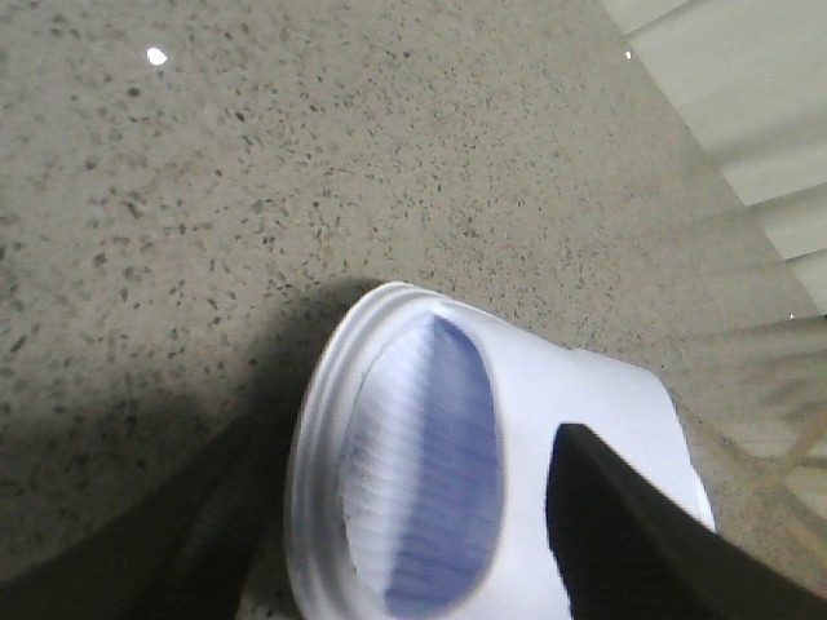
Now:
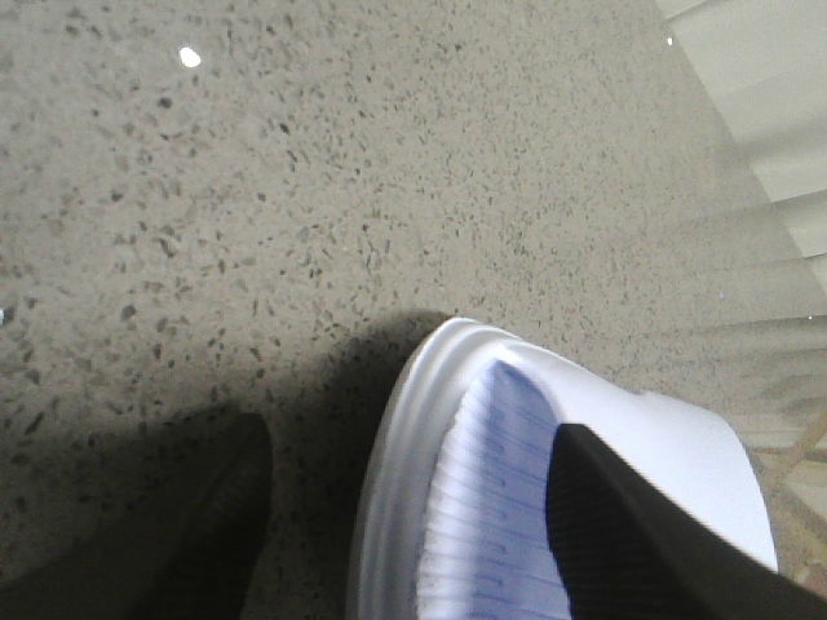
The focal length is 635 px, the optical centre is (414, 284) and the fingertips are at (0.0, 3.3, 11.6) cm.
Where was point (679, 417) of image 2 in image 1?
[607, 370]
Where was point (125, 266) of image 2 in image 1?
[97, 222]
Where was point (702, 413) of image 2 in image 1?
[631, 368]
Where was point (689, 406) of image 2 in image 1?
[618, 362]
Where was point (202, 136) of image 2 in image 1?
[166, 120]
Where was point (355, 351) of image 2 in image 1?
[306, 310]
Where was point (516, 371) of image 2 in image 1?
[445, 318]
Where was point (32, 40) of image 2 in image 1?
[24, 39]
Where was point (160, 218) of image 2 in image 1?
[128, 186]
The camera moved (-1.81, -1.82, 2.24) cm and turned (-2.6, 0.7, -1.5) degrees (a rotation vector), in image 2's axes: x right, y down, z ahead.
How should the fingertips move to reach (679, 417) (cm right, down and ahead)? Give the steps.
In image 1: (607, 370)
Lens distortion: small
Without the rotation = (607, 370) rotated by (2.6, -0.7, 1.5) degrees = (596, 345)
Shift in x = 596 - 679 = -83 px
Pixels from centre = 596 - 414 = 182 px
Depth = (focal length * move right - pixels from centre * move ahead) / shift = (635 * (-1.81) - 182 * 2.24) / (-83) = (-1149.35 - 407.68) / (-83) = -1557.03 / (-83) = 18.8 cm
Right of the camera = (x - centre x) * depth / focal length = (679 - 414) * 18.8 / 635 = 7.8 cm
Down from the camera = (y - centre y) * depth / focal length = (417 - 284) * 18.8 / 635 = 3.9 cm
Offset = (right, down, depth) - fingertips = (7.8, 3.9, 18.8) - (0.0, 3.3, 11.6) = (7.8, 0.6, 7.2) cm
Would the fingertips close on that exact spot? no
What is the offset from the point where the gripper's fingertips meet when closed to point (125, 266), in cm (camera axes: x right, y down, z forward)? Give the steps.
In image 1: (97, 222)
Lens distortion: small
Without the rotation = (97, 222) rotated by (2.6, -0.7, 1.5) degrees = (88, 184)
Shift in y = 184 - 266 = -82 px
Pixels from centre = 184 - 284 = -100 px
Depth = (focal length * move down - pixels from centre * move ahead) / shift = (635 * (-1.82) - (-100) * 2.24) / (-82) = (-1155.7 - (-224)) / (-82) = -931.7 / (-82) = 11.4 cm
Right of the camera = (x - centre x) * depth / focal length = (125 - 414) * 11.4 / 635 = -5.2 cm
Down from the camera = (y - centre y) * depth / focal length = (266 - 284) * 11.4 / 635 = -0.3 cm
Offset = (right, down, depth) - fingertips = (-5.2, -0.3, 11.4) - (0.0, 3.3, 11.6) = (-5.2, -3.6, -0.2) cm
Would the fingertips close on that exact spot? no
